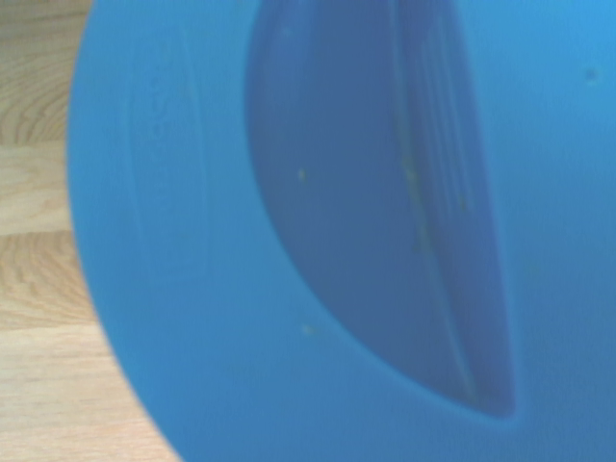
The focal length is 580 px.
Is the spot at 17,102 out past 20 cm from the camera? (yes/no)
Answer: yes
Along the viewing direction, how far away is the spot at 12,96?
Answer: 32.8 cm
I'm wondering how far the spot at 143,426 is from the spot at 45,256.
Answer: 10.4 cm
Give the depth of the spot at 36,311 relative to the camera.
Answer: 31.1 cm
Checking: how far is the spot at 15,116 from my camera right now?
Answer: 32.6 cm
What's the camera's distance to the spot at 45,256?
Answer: 31.5 cm
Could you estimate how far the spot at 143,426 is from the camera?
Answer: 30.5 cm
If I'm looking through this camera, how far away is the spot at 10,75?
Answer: 33.0 cm
